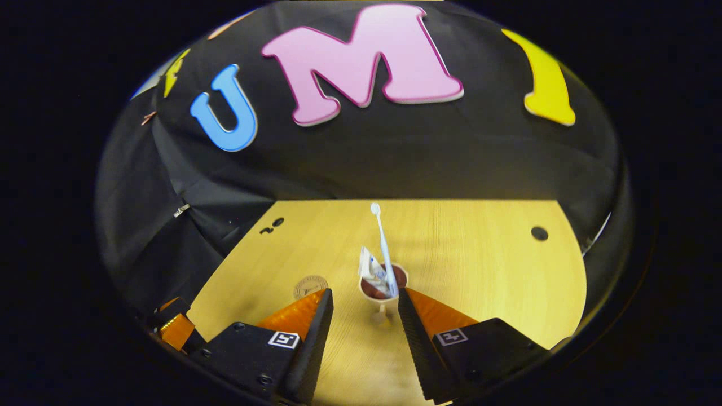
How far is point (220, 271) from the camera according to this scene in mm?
487

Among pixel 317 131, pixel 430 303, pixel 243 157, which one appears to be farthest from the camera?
pixel 243 157

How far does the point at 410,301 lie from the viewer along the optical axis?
113mm

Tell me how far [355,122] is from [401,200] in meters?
0.31

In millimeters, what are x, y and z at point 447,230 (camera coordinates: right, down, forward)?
(214, 62, 419)

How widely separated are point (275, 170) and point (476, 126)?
59.8cm

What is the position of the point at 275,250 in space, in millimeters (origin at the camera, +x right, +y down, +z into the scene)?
(-277, 154, 528)

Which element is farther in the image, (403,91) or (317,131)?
(317,131)

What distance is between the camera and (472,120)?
280 millimetres

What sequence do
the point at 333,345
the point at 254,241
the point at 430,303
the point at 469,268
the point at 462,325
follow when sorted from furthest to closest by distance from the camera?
the point at 254,241 → the point at 469,268 → the point at 333,345 → the point at 430,303 → the point at 462,325

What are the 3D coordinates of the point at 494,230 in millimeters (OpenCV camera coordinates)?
(330, 63, 360)

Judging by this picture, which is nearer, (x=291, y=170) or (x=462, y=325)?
(x=462, y=325)

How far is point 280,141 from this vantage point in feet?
1.45

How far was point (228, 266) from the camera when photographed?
1.652 ft

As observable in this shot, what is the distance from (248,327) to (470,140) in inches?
18.18

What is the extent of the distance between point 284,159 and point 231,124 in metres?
0.23

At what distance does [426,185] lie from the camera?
0.47 metres

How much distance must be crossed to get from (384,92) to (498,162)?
31.6 cm

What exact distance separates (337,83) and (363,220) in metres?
0.42

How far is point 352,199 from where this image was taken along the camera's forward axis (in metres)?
0.63

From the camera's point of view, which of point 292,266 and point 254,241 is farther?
point 254,241

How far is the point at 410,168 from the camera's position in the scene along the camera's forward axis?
439 mm

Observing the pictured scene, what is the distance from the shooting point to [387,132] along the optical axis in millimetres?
367
